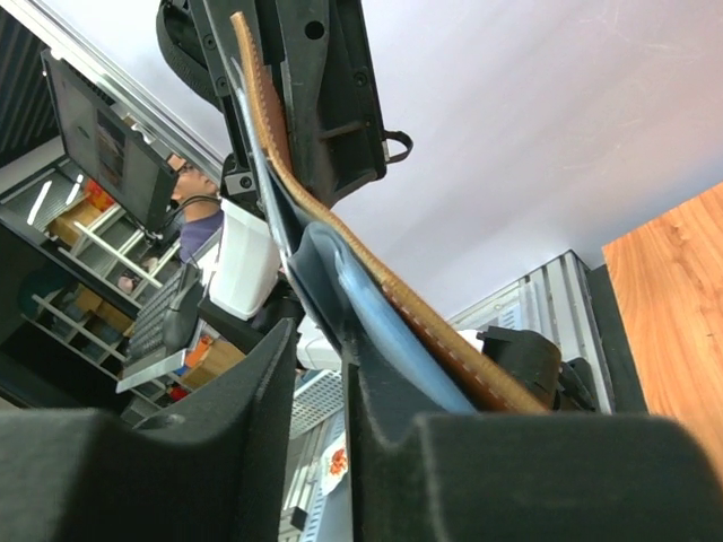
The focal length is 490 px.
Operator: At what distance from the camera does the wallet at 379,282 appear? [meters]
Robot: 0.113 m or so.
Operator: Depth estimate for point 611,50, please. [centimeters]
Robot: About 55.7 cm from the camera.
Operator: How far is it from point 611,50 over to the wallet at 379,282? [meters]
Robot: Best guess: 0.582 m.
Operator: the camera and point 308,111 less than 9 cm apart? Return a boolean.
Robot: false
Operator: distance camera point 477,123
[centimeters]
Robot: 63.6 cm or so.
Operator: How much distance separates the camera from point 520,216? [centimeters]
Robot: 70.5 cm or so.
